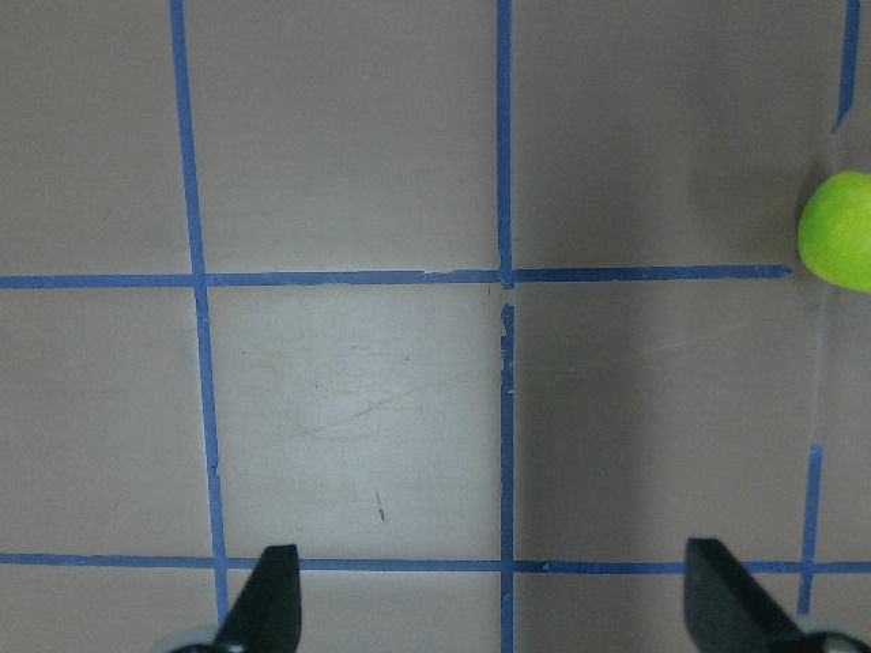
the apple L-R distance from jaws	246 mm to the right
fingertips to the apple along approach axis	268 mm
